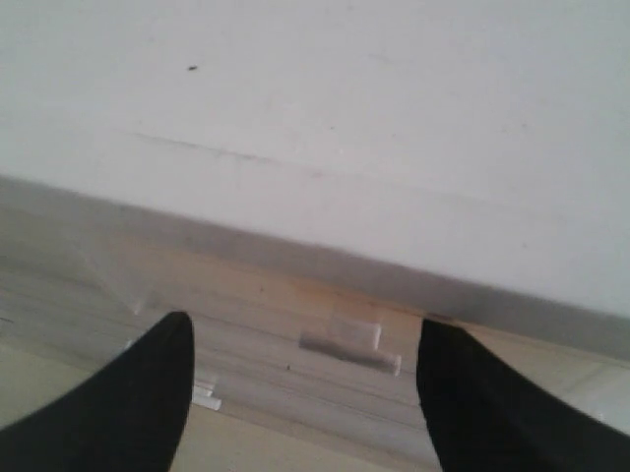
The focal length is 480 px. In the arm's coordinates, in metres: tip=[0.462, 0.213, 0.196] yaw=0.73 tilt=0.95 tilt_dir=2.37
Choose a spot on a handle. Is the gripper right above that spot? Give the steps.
Handle: pixel (347, 347)
Going straight down, the gripper lands at: (335, 462)
Gap right in the picture ≈ 0.009 m
Gap up in the picture ≈ 0.007 m
Picture right, in the arm's axes = (cos(yaw), sin(yaw)) = (cos(0.73), sin(0.73)) = (0.745, 0.667)
Picture up, in the arm's axes = (-sin(yaw), cos(yaw)) = (-0.667, 0.745)
Move = gap right × picture right + gap up × picture up = 0.009 × (0.745, 0.667) + 0.007 × (-0.667, 0.745) = (0.002, 0.011) m
New position = tip + move = (0.462, 0.213) + (0.002, 0.011) = (0.464, 0.224) m
Length of the move = √(0.002² + 0.011²) = 0.011 m
Lined up (within 0.02 m)? 0.011 < 0.02, so yes
